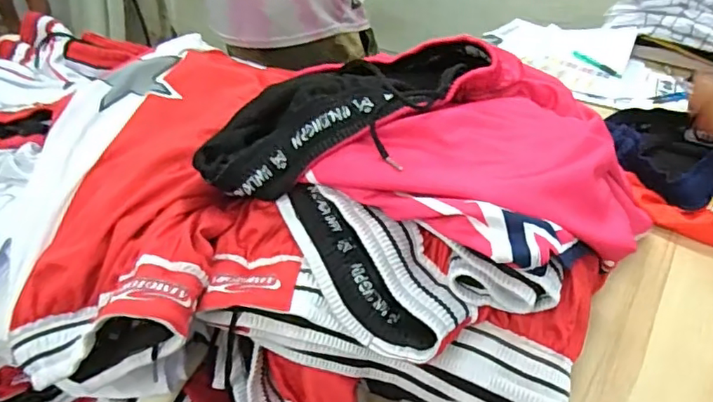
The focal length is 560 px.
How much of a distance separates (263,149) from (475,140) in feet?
0.581

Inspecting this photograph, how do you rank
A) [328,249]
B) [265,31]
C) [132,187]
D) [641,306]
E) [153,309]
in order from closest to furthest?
[153,309], [328,249], [132,187], [641,306], [265,31]

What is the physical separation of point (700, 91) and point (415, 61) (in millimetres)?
428

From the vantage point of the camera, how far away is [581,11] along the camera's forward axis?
5.589 ft

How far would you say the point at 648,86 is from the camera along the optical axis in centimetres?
106.0

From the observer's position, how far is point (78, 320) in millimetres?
482

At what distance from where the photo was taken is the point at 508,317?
45.8 centimetres

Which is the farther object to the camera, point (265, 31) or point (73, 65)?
point (265, 31)

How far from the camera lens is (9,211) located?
571 millimetres

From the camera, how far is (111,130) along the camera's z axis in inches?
24.68

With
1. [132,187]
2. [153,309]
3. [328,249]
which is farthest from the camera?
[132,187]

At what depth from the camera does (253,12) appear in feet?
3.618

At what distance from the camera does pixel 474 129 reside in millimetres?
460

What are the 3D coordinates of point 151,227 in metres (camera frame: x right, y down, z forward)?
(-0.159, 0.021, 0.477)

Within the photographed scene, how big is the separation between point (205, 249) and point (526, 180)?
26.3 centimetres

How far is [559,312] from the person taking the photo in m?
0.449

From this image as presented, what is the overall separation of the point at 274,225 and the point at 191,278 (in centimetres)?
7.7

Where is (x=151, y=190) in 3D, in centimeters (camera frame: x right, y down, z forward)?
(-17.4, -1.0, 52.2)

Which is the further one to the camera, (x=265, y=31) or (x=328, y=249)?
(x=265, y=31)

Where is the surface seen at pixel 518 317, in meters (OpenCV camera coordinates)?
(0.137, 0.098, 0.456)

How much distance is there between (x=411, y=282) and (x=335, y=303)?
6.2 cm

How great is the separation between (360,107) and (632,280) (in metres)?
0.389

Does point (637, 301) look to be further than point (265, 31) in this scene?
No
